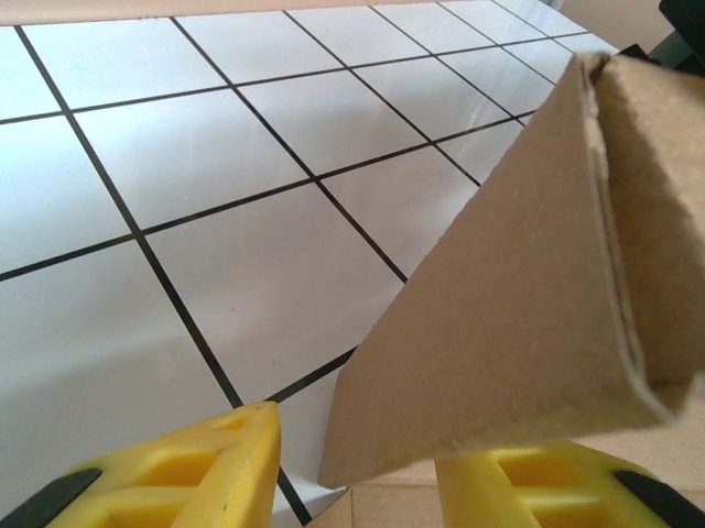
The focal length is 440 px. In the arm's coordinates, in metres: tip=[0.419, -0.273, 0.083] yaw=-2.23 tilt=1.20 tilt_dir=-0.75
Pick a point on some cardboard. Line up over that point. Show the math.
Cardboard: pixel (593, 187)
Where the gripper would land: (305, 505)
Error right in the picture ≈ 0.007 m
Error up in the picture ≈ -0.004 m
Picture right, in the arm's axes = (cos(yaw), sin(yaw)) = (cos(-2.23), sin(-2.23)) = (-0.612, -0.790)
Picture up, in the arm's axes = (-sin(yaw), cos(yaw)) = (0.790, -0.612)
Move = error right * picture right + error up * picture up = 0.007 * (-0.612, -0.790) + (-0.004) * (0.790, -0.612) = (-0.007, -0.003) m
New position = tip + move = (0.419, -0.273) + (-0.007, -0.003) = (0.412, -0.276) m
Length of the move = sqrt((-0.007)^2 + (-0.003)^2) = 0.008 m
Lined up before moving (within 0.02 m)? 0.008 < 0.02, so yes
